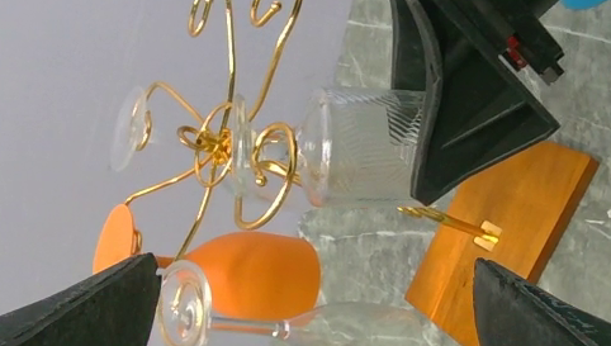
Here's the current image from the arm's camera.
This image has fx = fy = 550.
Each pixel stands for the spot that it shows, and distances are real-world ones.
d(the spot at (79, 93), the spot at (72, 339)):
597 millimeters
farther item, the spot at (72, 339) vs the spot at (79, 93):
the spot at (79, 93)
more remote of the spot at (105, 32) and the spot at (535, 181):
the spot at (105, 32)
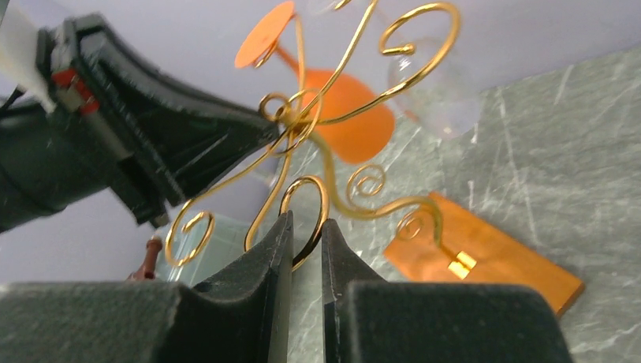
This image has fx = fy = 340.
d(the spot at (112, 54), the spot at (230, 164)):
93 millimeters
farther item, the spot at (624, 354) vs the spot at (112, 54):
the spot at (624, 354)
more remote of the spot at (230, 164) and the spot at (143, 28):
the spot at (143, 28)
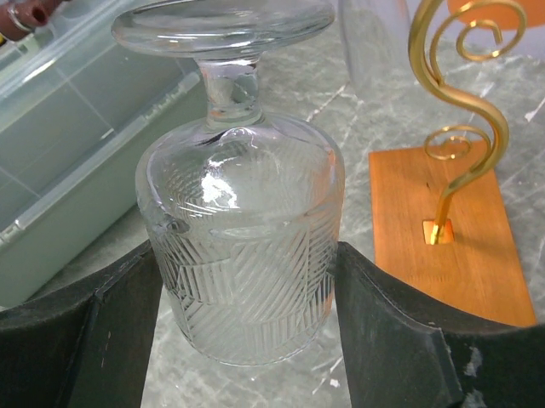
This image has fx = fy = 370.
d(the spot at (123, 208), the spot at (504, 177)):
458 millimeters
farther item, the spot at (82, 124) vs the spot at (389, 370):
the spot at (82, 124)
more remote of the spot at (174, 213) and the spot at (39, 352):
the spot at (174, 213)
